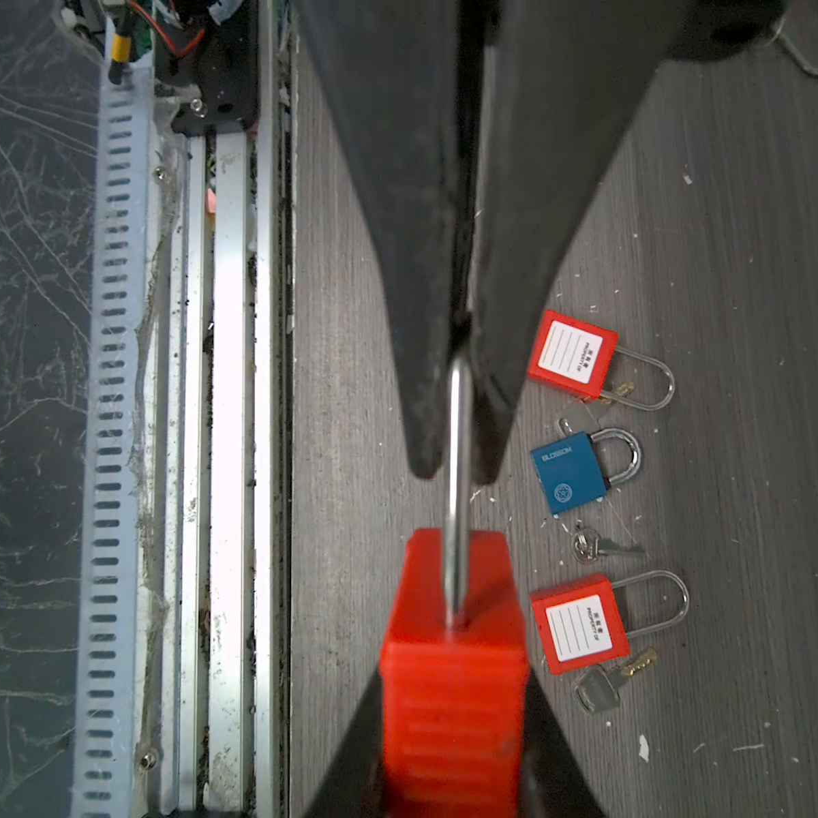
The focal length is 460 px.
> Sorting the larger key at [595, 690] and the red padlock at [454, 680] by pixel x in descending order, which comes first, the red padlock at [454, 680] or the larger key at [595, 690]?
the larger key
> Plotting raw top-origin pixel (x, y) centers on a standard y-up chart, which point sits nearer the chart's top, the larger key at [595, 690] or the small silver key at [602, 547]?
the larger key
> Which vertical rule-of-thirds line is the larger key at [595, 690] nearer to: left or right?
right
> Which way, left or right in the camera's view, would the small silver key at [602, 547] move if kicked on the side turned away from the red padlock at [454, 680]?
left
